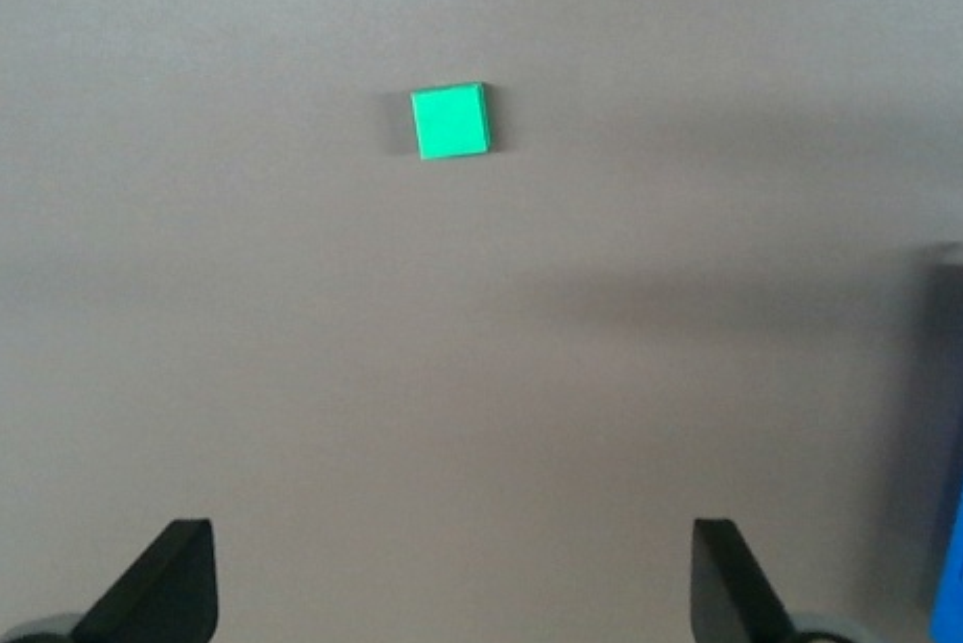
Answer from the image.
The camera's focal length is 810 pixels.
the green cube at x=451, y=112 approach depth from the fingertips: 26 cm.
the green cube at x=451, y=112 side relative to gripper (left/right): Left.
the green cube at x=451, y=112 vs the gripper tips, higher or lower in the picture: Higher.
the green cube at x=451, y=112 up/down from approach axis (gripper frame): Up: 12 cm.
